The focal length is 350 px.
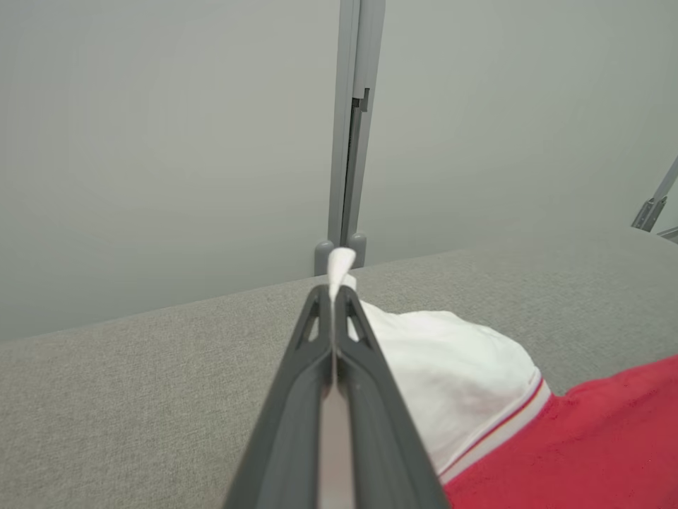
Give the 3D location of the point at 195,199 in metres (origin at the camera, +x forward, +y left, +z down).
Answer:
(0.510, 0.211, -0.081)

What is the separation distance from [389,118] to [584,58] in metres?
0.39

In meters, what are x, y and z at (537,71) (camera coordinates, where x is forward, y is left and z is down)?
(0.616, -0.352, -0.325)

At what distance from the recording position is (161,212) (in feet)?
1.64

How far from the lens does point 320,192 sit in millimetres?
597

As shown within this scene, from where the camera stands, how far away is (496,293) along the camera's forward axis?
0.37m

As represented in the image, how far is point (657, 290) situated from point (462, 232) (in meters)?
0.40

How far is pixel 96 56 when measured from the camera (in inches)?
15.06

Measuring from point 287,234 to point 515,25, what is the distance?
0.51m

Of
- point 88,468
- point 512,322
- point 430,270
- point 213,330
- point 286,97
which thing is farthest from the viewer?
point 286,97

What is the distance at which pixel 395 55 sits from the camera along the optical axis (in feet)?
1.74

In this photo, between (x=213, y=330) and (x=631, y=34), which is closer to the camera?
(x=213, y=330)

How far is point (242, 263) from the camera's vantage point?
60.2 centimetres

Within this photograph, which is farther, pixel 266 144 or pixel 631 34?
pixel 631 34

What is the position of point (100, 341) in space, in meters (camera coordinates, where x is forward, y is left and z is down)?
(0.278, 0.198, 0.072)

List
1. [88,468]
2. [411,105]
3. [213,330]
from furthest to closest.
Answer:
[411,105] > [213,330] > [88,468]

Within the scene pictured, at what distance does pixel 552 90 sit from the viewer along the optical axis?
0.65 meters

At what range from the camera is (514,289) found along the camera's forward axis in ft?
1.25

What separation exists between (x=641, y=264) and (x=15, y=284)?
881 millimetres

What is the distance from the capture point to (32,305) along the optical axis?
1.594ft

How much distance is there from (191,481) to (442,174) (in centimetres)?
63.6

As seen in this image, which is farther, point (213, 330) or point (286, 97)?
point (286, 97)

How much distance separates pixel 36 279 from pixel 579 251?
0.77m
